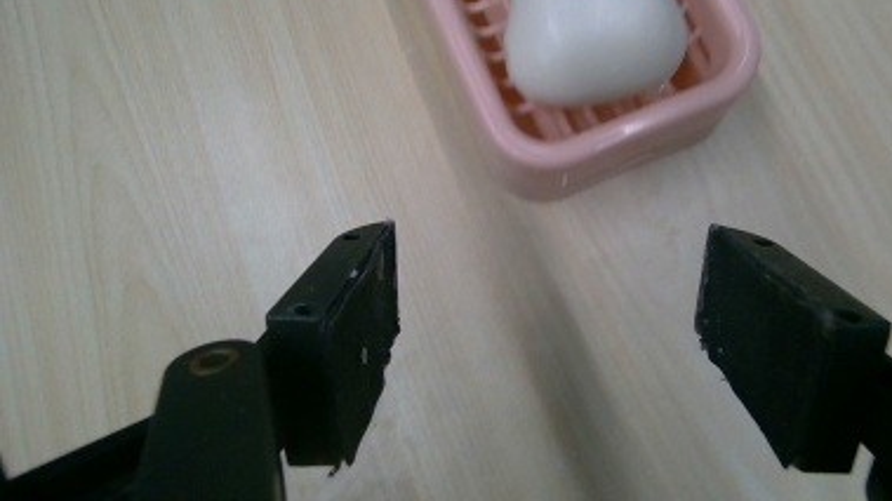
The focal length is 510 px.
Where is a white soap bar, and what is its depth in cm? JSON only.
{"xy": [596, 24], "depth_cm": 13.3}
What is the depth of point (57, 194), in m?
0.177
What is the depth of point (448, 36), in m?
0.149
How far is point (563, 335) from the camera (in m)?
0.163
